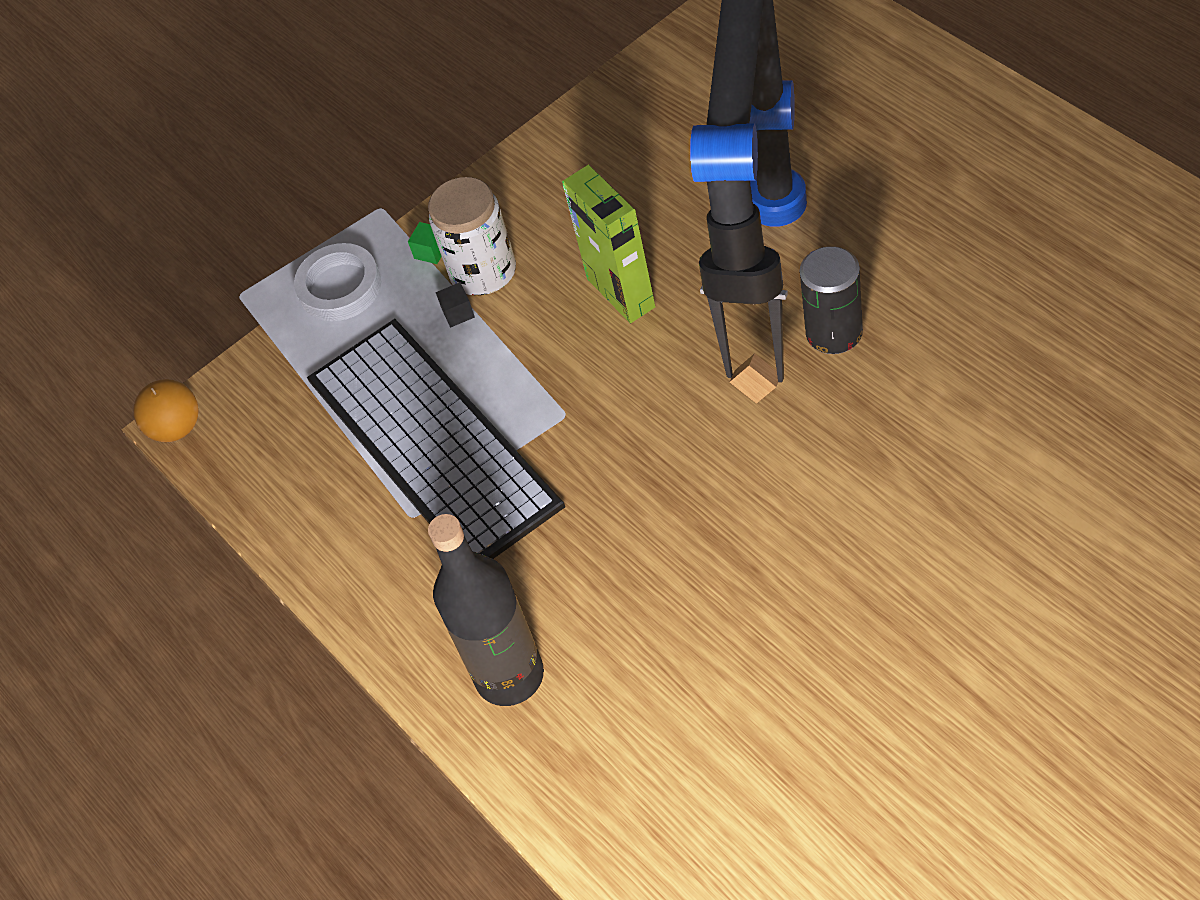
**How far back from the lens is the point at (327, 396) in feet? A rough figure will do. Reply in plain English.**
About 7ft.

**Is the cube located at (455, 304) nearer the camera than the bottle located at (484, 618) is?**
Nope.

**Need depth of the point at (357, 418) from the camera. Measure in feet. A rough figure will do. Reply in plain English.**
It's about 7ft away.

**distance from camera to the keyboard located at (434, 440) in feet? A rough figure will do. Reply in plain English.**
Its depth is about 7ft.

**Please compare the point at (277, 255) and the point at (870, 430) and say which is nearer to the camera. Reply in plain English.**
The point at (870, 430) is closer to the camera.

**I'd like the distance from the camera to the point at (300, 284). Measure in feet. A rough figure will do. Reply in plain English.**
Estimated at 7ft.

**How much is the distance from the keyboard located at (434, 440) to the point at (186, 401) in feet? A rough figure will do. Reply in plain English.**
1ft

